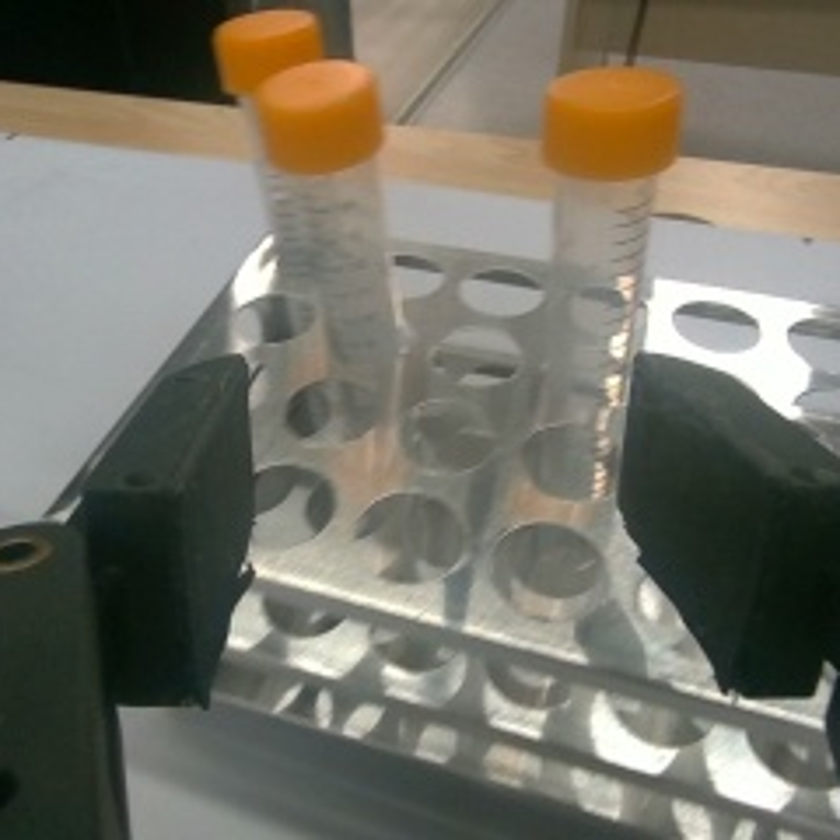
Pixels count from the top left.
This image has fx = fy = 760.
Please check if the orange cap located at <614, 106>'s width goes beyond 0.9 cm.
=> yes
